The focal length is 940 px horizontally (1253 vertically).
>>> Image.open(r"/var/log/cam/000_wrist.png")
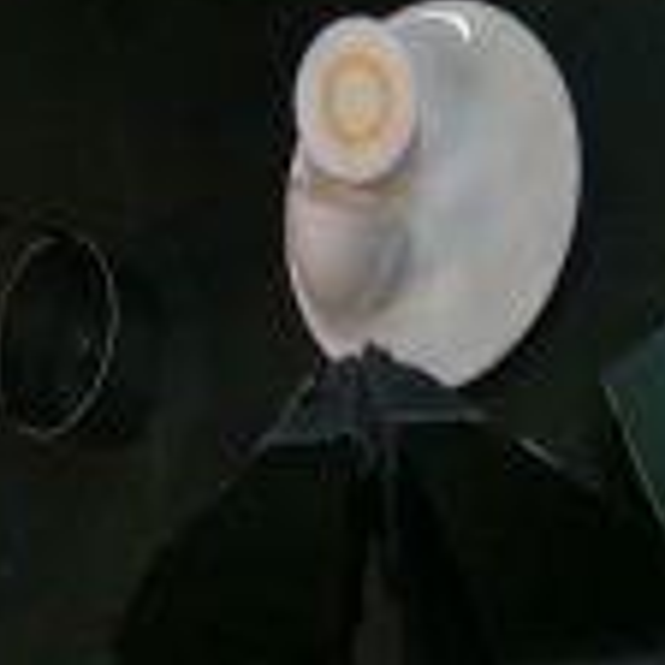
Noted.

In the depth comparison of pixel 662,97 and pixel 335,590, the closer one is pixel 335,590.
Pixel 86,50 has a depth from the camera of 40.1cm.
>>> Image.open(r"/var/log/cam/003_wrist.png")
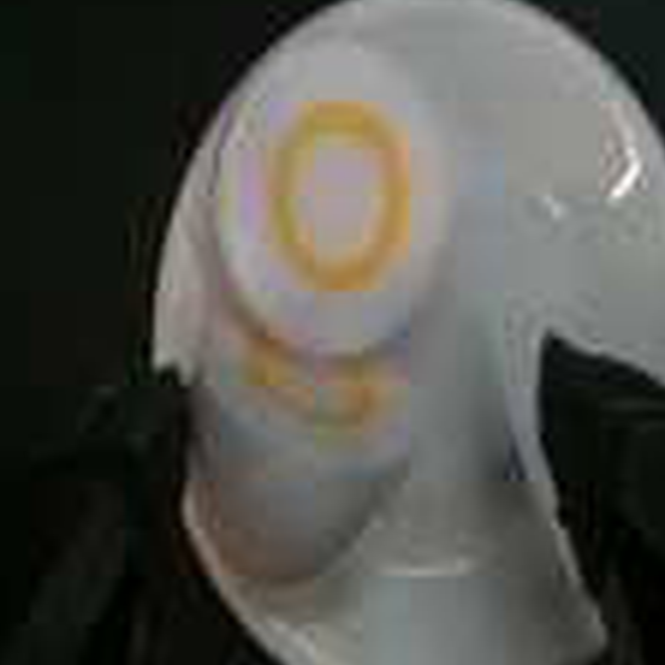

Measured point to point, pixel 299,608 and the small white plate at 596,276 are 7.3cm apart.
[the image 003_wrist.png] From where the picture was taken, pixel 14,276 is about 19.1cm away.
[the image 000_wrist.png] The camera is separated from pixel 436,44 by 31.8cm.
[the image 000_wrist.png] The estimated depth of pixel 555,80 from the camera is 29.7cm.
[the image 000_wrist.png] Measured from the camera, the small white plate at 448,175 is 30.7cm away.
